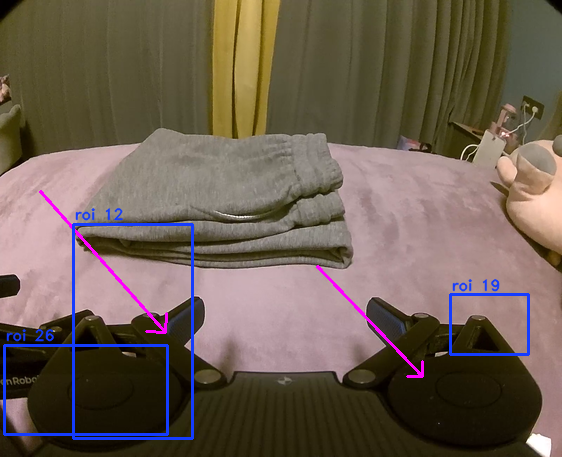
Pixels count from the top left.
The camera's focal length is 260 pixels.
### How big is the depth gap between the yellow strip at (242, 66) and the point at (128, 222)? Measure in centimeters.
71.2 cm

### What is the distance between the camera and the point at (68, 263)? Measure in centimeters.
25.0 cm

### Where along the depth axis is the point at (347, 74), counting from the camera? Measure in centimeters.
102.4 cm

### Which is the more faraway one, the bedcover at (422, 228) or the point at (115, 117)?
the point at (115, 117)

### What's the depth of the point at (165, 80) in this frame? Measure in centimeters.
94.9 cm

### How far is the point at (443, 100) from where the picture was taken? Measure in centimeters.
107.3 cm

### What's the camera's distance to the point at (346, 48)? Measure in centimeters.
93.9 cm

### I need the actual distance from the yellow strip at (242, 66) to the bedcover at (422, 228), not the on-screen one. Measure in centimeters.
104.2 cm

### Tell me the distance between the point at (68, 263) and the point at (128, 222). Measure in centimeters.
12.0 cm

